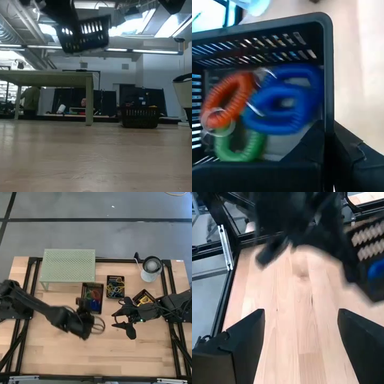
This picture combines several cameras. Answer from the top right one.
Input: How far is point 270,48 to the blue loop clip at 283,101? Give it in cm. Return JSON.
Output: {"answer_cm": 4.7}
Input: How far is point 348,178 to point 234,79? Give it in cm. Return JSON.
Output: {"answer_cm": 14.3}
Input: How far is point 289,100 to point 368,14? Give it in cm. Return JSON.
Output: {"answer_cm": 23.6}
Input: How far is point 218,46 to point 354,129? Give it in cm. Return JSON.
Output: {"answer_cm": 22.4}
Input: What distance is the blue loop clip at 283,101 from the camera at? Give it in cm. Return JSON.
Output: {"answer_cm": 15.7}
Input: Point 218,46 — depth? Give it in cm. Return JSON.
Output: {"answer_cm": 15.1}
